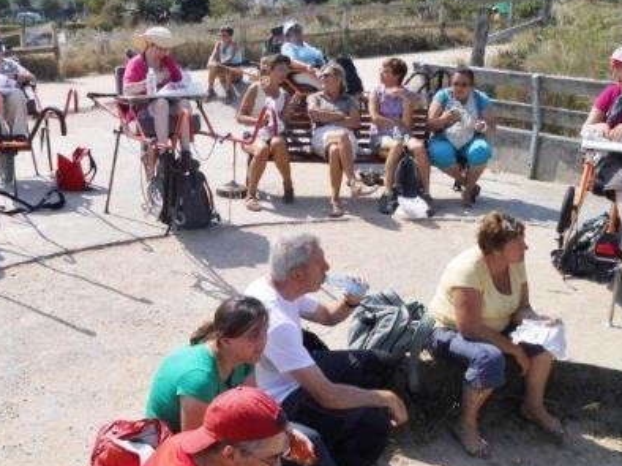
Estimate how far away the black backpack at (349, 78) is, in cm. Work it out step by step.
Opposite edges: (341, 55), (358, 96)
Real span ≈ 44.4 cm
Apparent span = √((358 − 341)² + (96 − 55)²) = 44 px
Focal length ≈ 820 px
Distance = focal length × real span ÷ apparent span = 820 × 44.4 ÷ 44 = 827.5 cm
